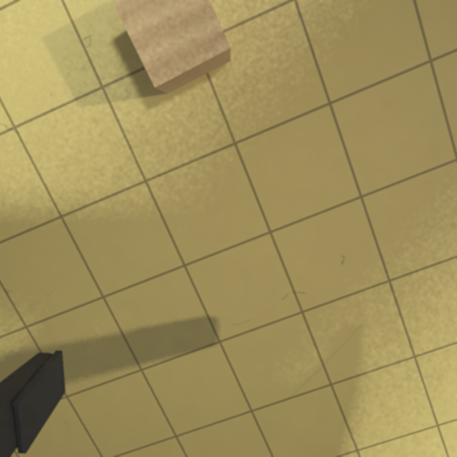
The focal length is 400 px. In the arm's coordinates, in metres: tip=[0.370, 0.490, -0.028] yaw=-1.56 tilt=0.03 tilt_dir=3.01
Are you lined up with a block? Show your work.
Block: at (175, 39)
Going straight down, the gripper lands at: (250, 289)
Offset right in the picture ≈ -0.026 m
Offset up in the picture ≈ 0.091 m
Picture right, in the arm's axes = (cos(yaw), sin(yaw)) = (cos(-1.56), sin(-1.56)) = (0.011, -1.000)
Picture up, in the arm's axes = (-sin(yaw), cos(yaw)) = (1.000, 0.011)
Move = offset right · picture right + offset up · picture up = -0.026 · (0.011, -1.000) + 0.091 · (1.000, 0.011) = (0.091, 0.027) m
Target = tip + move = (0.370, 0.490) + (0.091, 0.027) = (0.461, 0.517) m
Distance to move = √(0.091² + 0.027²) = 0.095 m
Lined up (within 0.02 m)? 0.095 ≥ 0.02, so no
